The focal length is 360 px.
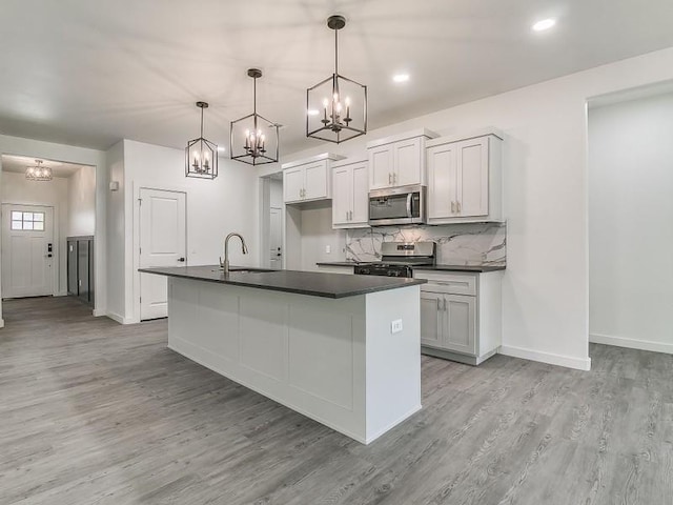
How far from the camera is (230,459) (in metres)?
2.01

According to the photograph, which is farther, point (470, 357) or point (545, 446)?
point (470, 357)

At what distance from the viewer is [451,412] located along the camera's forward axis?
2549mm

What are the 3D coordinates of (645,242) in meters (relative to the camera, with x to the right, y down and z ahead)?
(3.48, -0.11, 4.05)

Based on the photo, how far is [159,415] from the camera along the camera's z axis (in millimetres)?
2547

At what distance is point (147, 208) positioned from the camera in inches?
225

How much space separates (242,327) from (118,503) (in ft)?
4.91

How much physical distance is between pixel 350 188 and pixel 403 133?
1053mm

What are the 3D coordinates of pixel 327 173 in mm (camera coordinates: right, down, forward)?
(-132, -1169, 5293)

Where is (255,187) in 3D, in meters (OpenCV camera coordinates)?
(-1.63, -1.29, 7.20)

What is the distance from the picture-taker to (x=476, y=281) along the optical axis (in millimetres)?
3496

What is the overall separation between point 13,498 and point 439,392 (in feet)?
8.66

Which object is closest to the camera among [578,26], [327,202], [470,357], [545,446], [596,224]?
[545,446]

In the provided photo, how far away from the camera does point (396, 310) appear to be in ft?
7.82

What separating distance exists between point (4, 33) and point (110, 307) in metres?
4.47

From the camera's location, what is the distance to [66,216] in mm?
8500

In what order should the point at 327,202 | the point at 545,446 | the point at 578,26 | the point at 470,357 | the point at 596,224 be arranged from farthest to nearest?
the point at 327,202 > the point at 596,224 > the point at 470,357 > the point at 578,26 > the point at 545,446

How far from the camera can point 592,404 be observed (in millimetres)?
2666

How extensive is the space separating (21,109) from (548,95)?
591cm

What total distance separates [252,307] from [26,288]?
8.23 metres

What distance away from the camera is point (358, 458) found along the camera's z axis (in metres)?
2.00

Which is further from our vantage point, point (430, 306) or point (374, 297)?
point (430, 306)
